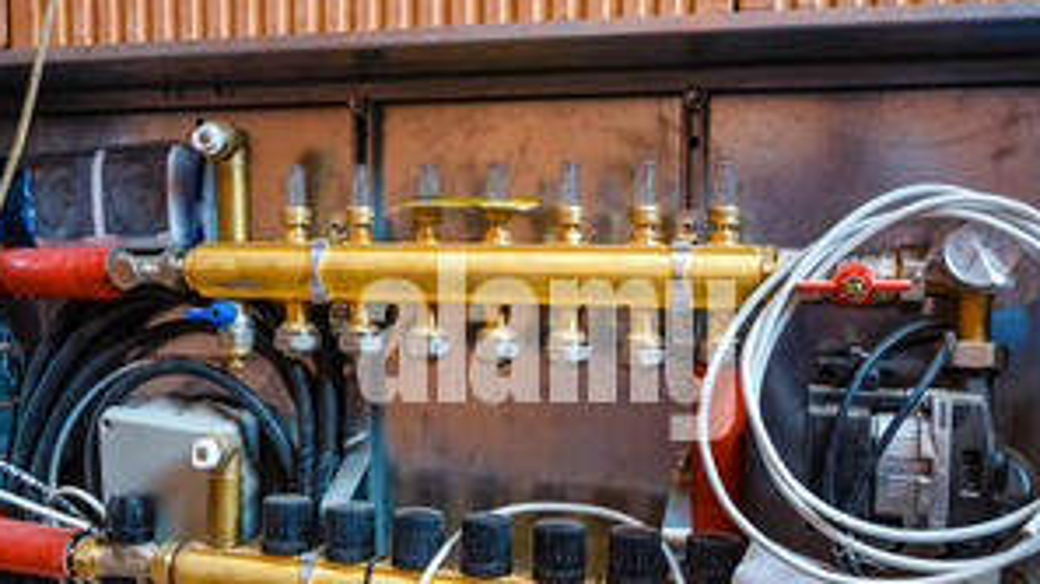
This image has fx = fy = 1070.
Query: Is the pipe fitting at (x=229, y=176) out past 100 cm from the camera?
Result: no
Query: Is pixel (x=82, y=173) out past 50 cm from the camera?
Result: yes
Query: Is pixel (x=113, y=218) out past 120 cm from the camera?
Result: no
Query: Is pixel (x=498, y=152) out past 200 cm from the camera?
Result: no
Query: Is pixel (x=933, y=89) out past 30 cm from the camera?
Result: yes
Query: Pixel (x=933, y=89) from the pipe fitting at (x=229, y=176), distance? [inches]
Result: 21.2 in
